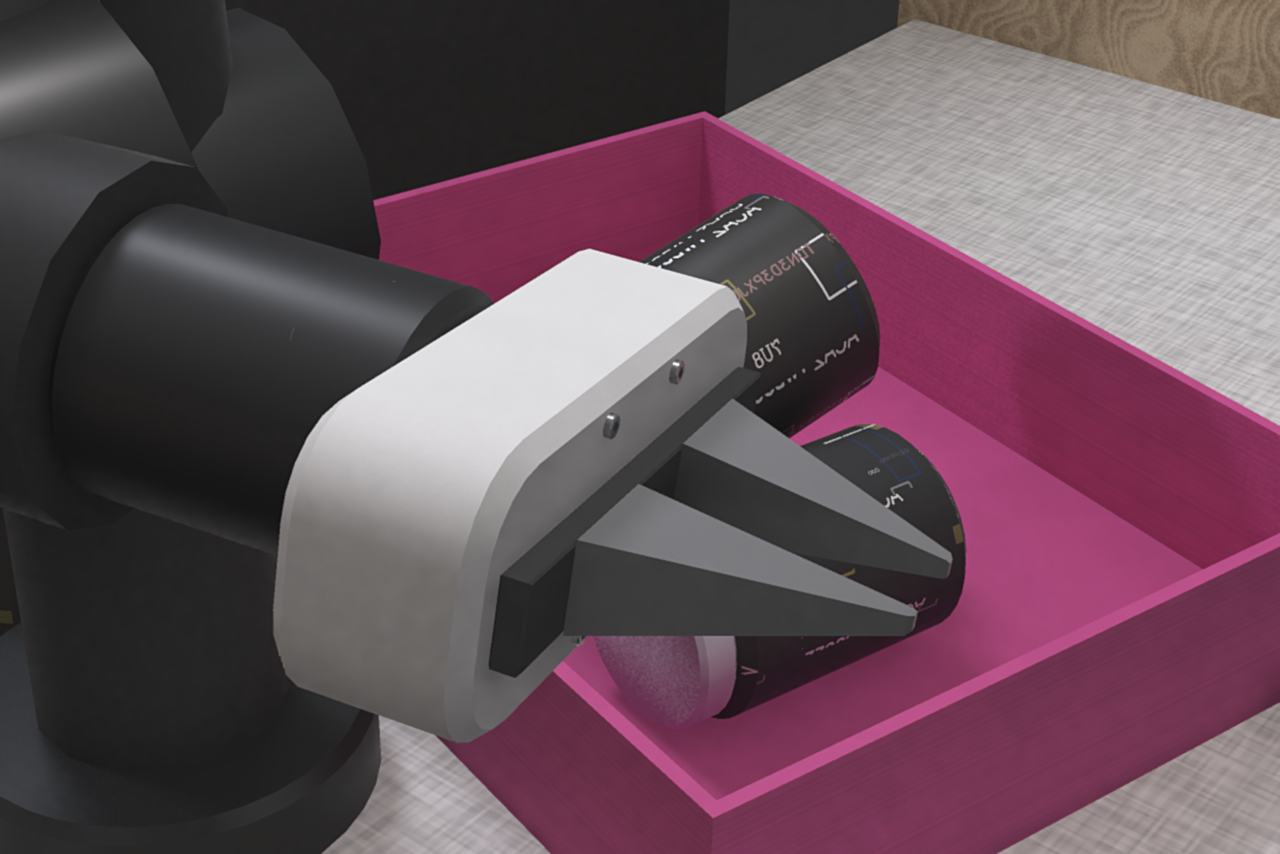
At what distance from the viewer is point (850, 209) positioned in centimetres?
94.5

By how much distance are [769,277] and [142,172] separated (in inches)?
13.75

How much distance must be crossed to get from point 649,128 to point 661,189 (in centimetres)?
3.2

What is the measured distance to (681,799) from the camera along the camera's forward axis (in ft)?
1.99

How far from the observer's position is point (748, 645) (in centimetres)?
70.3

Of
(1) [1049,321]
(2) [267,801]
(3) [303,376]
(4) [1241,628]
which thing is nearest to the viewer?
(3) [303,376]

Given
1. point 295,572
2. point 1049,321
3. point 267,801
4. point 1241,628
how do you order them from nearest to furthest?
point 295,572, point 267,801, point 1241,628, point 1049,321

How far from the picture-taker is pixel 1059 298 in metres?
1.03

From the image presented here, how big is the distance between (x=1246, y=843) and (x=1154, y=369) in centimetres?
19.8

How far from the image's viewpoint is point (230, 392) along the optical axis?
0.41m

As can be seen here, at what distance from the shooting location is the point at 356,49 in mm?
1181

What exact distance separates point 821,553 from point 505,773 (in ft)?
0.99

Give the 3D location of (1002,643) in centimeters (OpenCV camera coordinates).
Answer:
(13.3, 7.9, 78.7)

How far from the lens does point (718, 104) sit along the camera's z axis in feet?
4.89

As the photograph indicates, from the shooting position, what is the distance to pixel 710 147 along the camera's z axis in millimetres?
1019

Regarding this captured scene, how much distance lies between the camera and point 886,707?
0.75 meters

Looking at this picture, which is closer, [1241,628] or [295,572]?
[295,572]

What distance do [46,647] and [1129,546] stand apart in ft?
1.37

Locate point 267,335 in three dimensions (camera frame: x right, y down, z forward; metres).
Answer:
(-0.072, -0.018, 0.416)

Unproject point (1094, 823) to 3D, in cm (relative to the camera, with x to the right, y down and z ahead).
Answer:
(15.0, 13.1, 70.8)

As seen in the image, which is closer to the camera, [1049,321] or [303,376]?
[303,376]

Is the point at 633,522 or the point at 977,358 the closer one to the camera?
the point at 633,522

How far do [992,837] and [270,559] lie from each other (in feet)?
0.81
